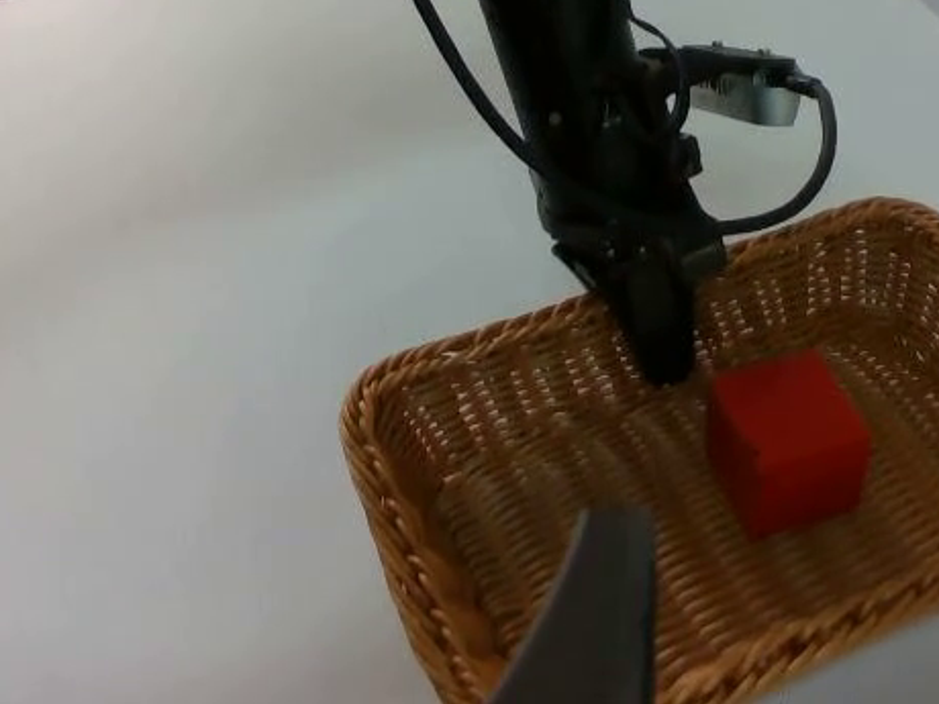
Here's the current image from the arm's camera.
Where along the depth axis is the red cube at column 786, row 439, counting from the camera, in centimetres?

roughly 50.3 centimetres

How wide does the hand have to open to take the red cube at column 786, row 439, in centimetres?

roughly 6.7 centimetres

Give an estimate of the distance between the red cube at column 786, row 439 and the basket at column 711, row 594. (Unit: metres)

roughly 0.073 metres

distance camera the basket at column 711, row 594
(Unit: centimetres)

roughly 51.3 centimetres

